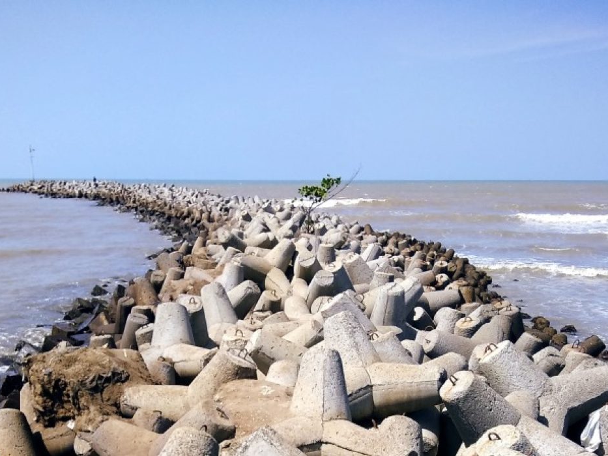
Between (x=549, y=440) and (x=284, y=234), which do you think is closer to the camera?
(x=549, y=440)

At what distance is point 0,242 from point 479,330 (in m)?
16.4

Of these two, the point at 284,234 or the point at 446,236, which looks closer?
the point at 284,234

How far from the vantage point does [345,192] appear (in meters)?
68.3

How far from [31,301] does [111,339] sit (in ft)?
18.1

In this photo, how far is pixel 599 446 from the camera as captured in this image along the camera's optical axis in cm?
411

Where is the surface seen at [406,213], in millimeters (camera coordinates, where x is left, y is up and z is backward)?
(-5622, 801, -36075)

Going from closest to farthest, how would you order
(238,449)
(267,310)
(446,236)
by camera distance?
(238,449) < (267,310) < (446,236)

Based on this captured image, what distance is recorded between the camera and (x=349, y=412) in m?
3.77

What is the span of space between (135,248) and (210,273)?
29.7ft

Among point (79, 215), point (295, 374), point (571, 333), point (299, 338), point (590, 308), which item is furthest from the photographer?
point (79, 215)

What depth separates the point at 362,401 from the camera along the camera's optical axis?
13.0 ft

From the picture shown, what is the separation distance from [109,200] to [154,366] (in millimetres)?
37466

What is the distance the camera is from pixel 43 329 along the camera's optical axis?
8954 mm

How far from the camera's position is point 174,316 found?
5.78 m

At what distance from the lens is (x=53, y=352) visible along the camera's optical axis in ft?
16.2

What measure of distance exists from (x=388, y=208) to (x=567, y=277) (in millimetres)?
26725

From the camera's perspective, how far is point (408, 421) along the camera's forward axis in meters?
3.64

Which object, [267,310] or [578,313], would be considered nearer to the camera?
[267,310]

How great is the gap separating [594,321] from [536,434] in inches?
285

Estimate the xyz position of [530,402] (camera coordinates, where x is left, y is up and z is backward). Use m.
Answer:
(-1.45, -1.12, -4.27)

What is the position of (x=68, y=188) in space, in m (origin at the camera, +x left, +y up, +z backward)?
(19.22, 3.21, -52.46)

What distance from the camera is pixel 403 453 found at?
346cm
